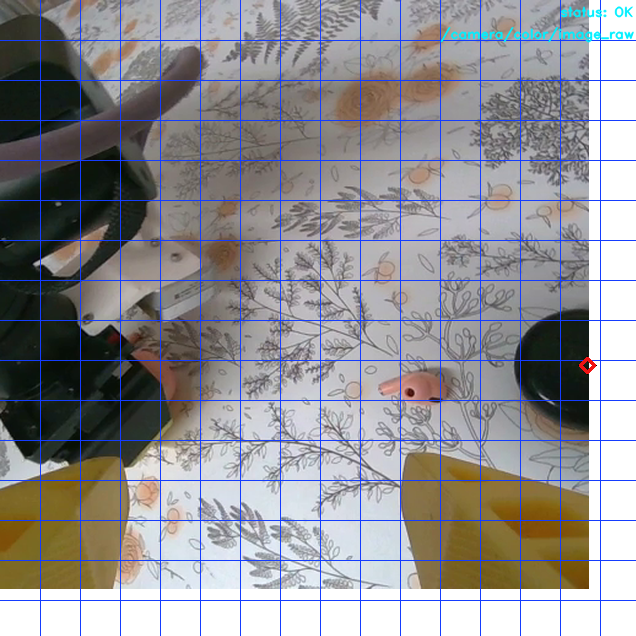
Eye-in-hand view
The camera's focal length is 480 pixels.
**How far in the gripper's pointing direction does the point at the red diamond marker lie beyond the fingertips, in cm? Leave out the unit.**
8.6

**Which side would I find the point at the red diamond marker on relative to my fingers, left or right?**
right

